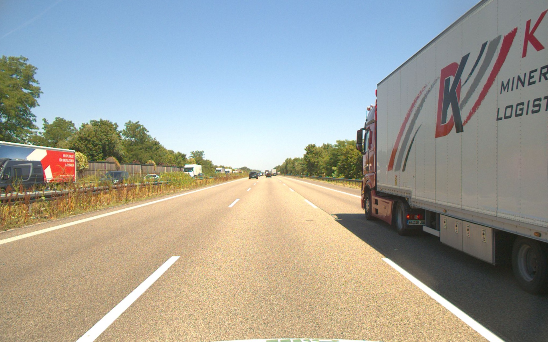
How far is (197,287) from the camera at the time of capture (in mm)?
5902

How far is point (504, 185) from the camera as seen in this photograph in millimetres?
6402

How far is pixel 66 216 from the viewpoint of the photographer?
48.4 ft

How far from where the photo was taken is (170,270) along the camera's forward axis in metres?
6.90

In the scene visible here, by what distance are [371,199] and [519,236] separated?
8.76 m

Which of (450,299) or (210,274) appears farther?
(210,274)

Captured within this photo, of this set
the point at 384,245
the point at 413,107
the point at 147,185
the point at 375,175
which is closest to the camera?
the point at 384,245

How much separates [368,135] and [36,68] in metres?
50.2

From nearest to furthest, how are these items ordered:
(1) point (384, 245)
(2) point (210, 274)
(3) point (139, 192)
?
(2) point (210, 274), (1) point (384, 245), (3) point (139, 192)

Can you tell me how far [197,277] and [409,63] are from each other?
23.0 feet

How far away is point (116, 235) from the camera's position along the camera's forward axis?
35.0 feet

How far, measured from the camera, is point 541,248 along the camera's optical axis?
558 centimetres

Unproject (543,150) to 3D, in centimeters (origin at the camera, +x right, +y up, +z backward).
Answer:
(316, 20, -549)

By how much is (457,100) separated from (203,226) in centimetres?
726

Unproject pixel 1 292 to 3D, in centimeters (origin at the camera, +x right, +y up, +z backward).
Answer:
(-336, -144, -559)

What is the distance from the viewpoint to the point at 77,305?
16.7 ft

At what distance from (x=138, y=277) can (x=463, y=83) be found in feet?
19.4

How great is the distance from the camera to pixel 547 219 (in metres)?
5.32

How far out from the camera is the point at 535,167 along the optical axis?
5.67 meters

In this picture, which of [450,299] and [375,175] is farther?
[375,175]

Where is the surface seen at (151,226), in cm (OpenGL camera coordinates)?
(-336, -148, -1222)

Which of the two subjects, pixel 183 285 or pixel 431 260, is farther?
pixel 431 260

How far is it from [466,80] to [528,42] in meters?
1.82
